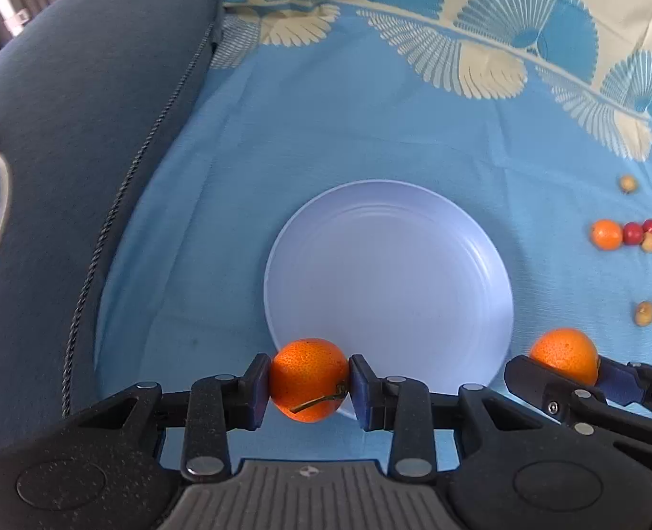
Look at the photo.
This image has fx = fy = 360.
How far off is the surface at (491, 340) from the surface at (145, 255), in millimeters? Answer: 290mm
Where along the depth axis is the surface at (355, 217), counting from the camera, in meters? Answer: 0.289m
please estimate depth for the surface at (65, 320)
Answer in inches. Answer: 7.8in
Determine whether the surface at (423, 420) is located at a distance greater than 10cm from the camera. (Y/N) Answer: N
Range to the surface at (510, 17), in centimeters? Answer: 38.9cm
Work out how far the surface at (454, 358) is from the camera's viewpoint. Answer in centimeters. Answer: 25.3cm
